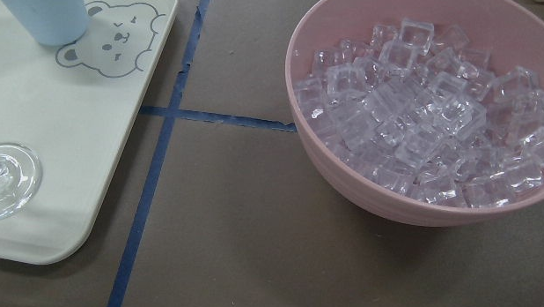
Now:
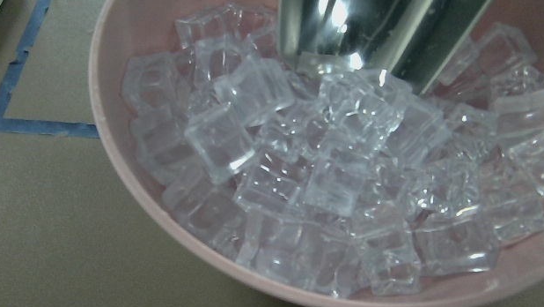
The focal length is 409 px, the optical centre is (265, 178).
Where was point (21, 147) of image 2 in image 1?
[194, 129]
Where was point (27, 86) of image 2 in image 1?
[193, 88]
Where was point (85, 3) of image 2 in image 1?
[225, 32]
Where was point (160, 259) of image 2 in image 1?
[292, 204]
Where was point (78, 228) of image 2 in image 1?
[238, 181]
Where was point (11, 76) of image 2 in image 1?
[181, 81]
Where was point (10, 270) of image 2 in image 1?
[197, 204]
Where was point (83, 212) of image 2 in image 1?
[239, 172]
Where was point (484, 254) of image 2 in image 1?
[508, 198]
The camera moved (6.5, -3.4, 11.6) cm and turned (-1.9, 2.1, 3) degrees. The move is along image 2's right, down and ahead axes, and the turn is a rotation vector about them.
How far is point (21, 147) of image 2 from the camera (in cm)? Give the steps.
Same point in image 1: (194, 129)
Lens distortion: small
Without the rotation = (194, 129) rotated by (1.9, -2.1, -3) degrees = (175, 119)
Shift in x = 175 - 21 = 154 px
Pixels from centre = 175 - 265 = -90 px
Depth = (focal length × move right - pixels from centre × move ahead) / shift = (409 × 6.5 - (-90) × 11.6) / 154 = (2658.5 - (-1044)) / 154 = 3702.5 / 154 = 24.0 cm
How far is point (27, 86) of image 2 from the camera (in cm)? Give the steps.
Same point in image 1: (193, 88)
Lens distortion: small
Without the rotation = (193, 88) rotated by (1.9, -2.1, -3) degrees = (172, 77)
Shift in x = 172 - 27 = 145 px
Pixels from centre = 172 - 265 = -93 px
Depth = (focal length × move right - pixels from centre × move ahead) / shift = (409 × 6.5 - (-93) × 11.6) / 145 = (2658.5 - (-1078.8)) / 145 = 3737.3 / 145 = 25.8 cm
